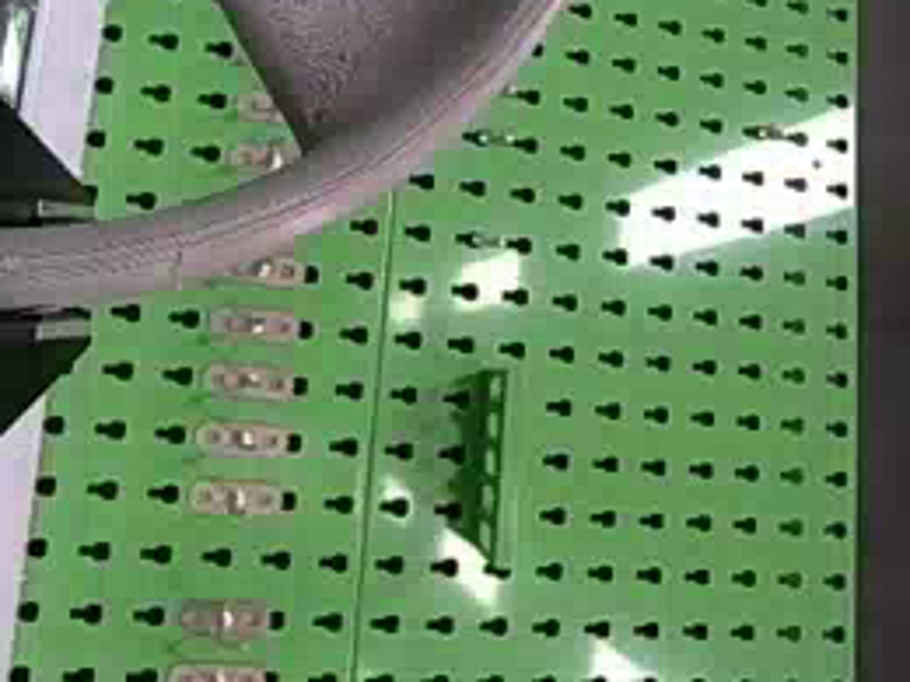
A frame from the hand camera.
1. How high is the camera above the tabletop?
The camera is at 26.8 inches.
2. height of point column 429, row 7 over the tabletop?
It's 20.7 inches up.
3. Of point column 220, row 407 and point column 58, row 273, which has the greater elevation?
Point column 58, row 273 is higher.
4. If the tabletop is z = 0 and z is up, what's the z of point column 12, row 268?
Its height is 21.7 inches.
